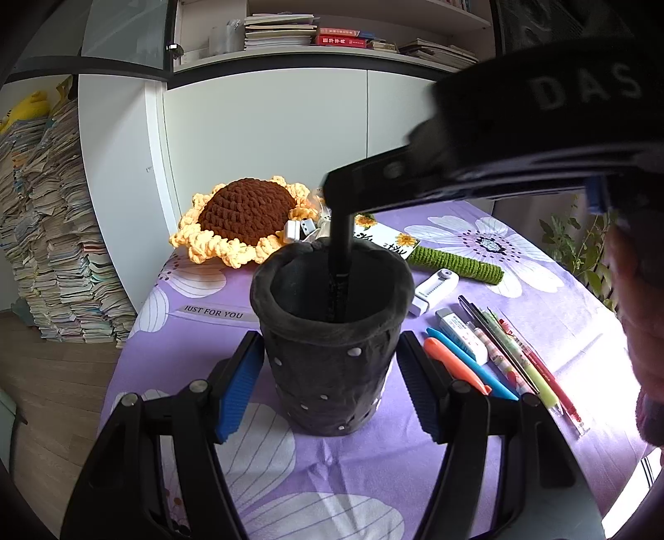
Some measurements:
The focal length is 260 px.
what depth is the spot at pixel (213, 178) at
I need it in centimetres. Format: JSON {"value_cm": 57.2}
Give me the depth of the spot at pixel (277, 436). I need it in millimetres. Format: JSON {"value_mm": 133}
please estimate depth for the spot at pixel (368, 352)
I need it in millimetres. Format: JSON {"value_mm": 88}
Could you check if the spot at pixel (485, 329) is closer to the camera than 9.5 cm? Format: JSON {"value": false}
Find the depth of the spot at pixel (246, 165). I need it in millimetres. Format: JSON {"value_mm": 579}
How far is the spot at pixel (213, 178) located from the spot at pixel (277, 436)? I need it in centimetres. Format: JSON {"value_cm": 62.0}
